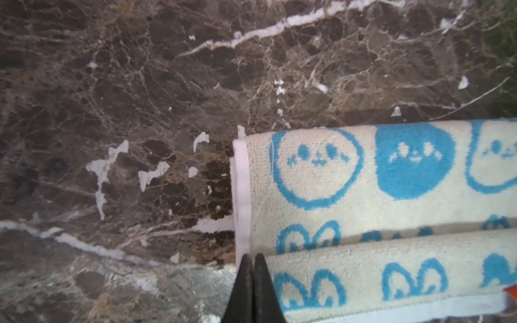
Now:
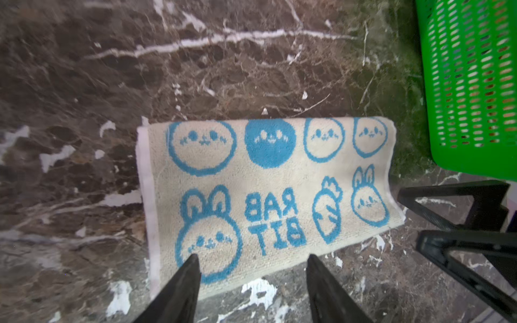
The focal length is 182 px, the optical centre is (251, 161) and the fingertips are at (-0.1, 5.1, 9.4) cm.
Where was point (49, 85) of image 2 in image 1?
[145, 92]
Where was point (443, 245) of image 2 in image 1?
out of view
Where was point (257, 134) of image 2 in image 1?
[393, 149]
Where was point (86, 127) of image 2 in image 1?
[180, 140]
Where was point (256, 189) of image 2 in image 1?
[377, 227]
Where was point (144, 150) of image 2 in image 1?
[242, 173]
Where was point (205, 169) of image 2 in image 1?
[317, 200]
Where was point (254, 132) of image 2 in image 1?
[389, 146]
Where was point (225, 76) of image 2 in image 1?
[343, 63]
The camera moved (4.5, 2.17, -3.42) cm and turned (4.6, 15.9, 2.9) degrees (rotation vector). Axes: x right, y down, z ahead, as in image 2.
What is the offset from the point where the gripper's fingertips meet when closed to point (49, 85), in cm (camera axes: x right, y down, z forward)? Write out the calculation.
Same point in image 1: (145, 92)
Lens distortion: small
With the camera's turn undone = (145, 92) rotated by (-4.6, -15.9, -2.9) degrees = (63, 102)
Disparity in y = 102 - 85 = 17 px
Pixels from centre = 102 - 161 = -59 px
Depth = (focal length × move down - pixels from centre × move ahead) / disparity = (182 × 2.17 - (-59) × (-3.42)) / 17 = (394.94 - 201.78) / 17 = 193.16 / 17 = 11.4 cm
Right of the camera ≈ -12.8 cm
Down from the camera ≈ -4.5 cm
From the fingertips = (right, down, depth) - fingertips = (-12.8, -4.5, 11.4) - (-0.1, 5.1, 9.4) = (-12.7, -9.6, 2.0) cm
Would closing now pinch that exact spot? no
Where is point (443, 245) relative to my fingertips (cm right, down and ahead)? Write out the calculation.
Same point in image 1: out of view, so can't triangulate
Estimated depth ≈ 11.5 cm
Right of the camera ≈ 12.2 cm
Down from the camera ≈ 5.0 cm
From the fingertips = (right, down, depth) - fingertips = (12.2, 5.0, 11.5) - (-0.1, 5.1, 9.4) = (12.3, -0.1, 2.1) cm
Would closing now pinch that exact spot? no
